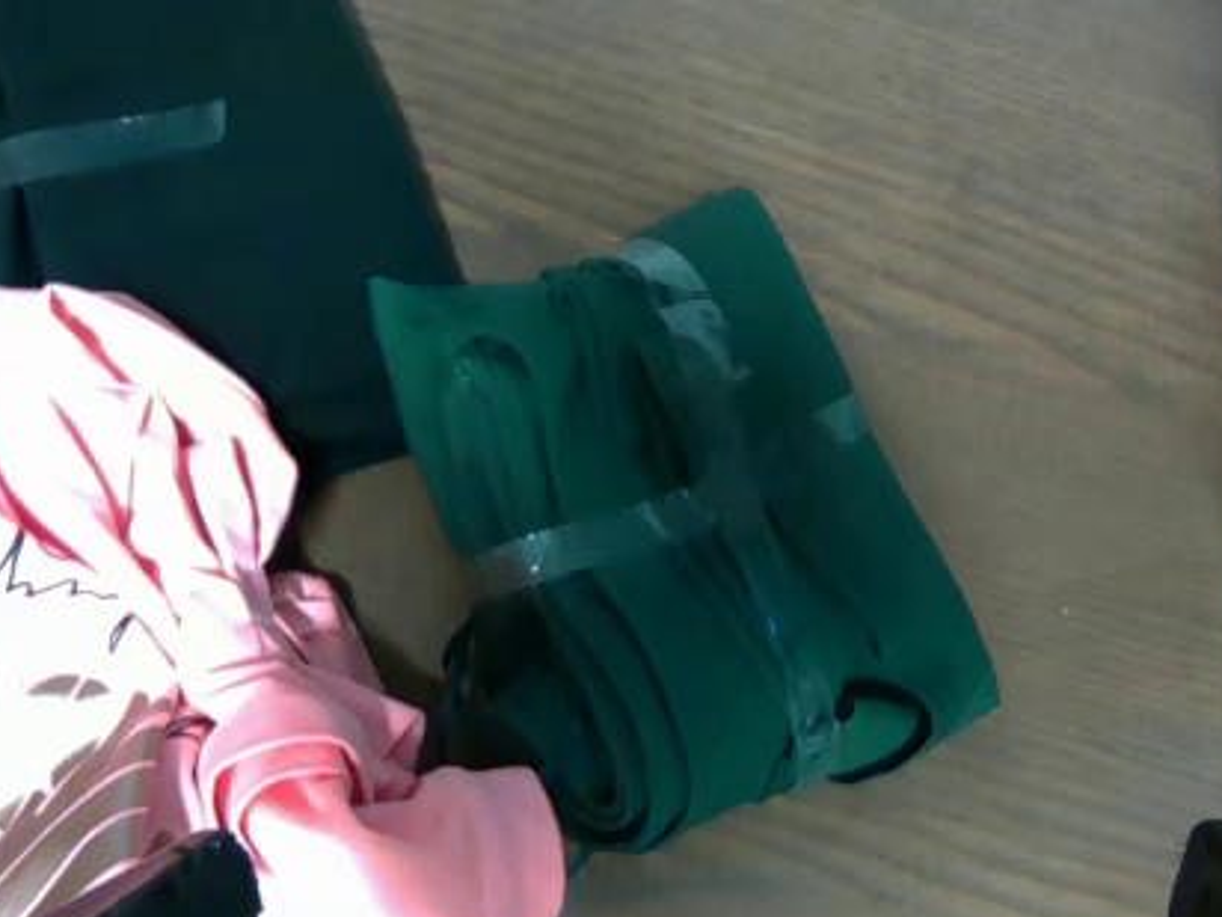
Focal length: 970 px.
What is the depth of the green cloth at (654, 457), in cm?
25.2
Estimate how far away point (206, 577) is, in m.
0.233
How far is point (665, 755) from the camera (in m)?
0.226
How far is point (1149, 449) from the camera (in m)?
0.332
